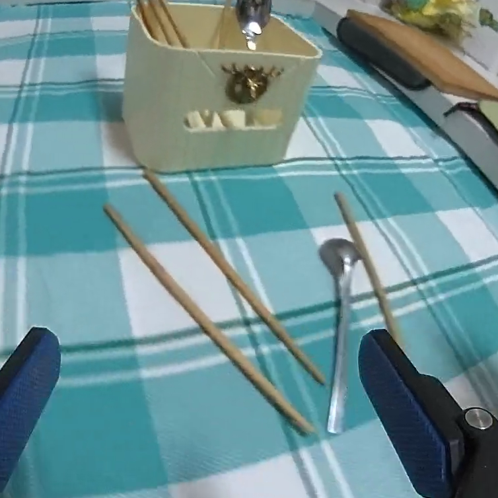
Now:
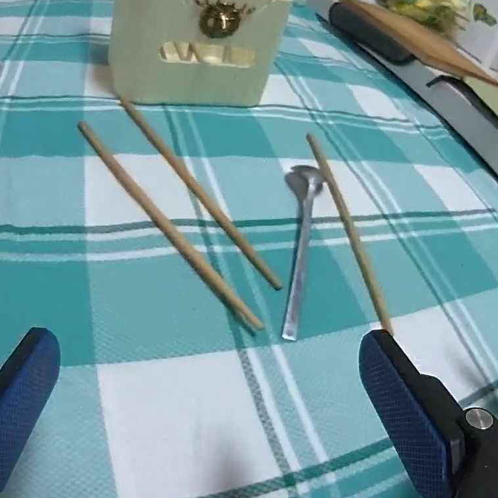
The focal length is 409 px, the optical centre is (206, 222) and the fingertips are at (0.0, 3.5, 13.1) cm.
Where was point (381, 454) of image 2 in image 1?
out of view
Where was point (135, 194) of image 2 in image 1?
[175, 293]
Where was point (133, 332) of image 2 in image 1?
[194, 448]
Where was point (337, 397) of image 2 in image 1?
[380, 481]
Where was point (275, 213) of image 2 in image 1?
[314, 298]
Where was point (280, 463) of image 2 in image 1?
out of view
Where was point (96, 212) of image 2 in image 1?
[141, 319]
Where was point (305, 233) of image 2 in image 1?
[344, 318]
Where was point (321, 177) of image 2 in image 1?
[355, 252]
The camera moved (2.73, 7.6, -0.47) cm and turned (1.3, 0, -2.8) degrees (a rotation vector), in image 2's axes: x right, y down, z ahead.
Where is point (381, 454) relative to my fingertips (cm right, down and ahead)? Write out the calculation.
Same point in image 1: out of view, so can't triangulate
Depth by eye ≈ 17.9 cm
Right of the camera ≈ 9.4 cm
Down from the camera ≈ 12.4 cm
From the fingertips = (right, down, depth) − fingertips = (9.4, 12.4, 17.9) − (0.0, 3.5, 13.1) = (9.4, 8.9, 4.8) cm
Would the fingertips close on that exact spot? no
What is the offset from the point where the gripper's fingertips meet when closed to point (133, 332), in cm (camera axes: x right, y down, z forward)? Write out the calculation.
Same point in image 1: (194, 448)
Lens distortion: too large to triangulate
Depth by eye ≈ 21.1 cm
Right of the camera ≈ -3.9 cm
Down from the camera ≈ 5.9 cm
From the fingertips = (right, down, depth) − fingertips = (-3.9, 5.9, 21.1) − (0.0, 3.5, 13.1) = (-3.9, 2.4, 8.0) cm
Would the fingertips close on that exact spot? no
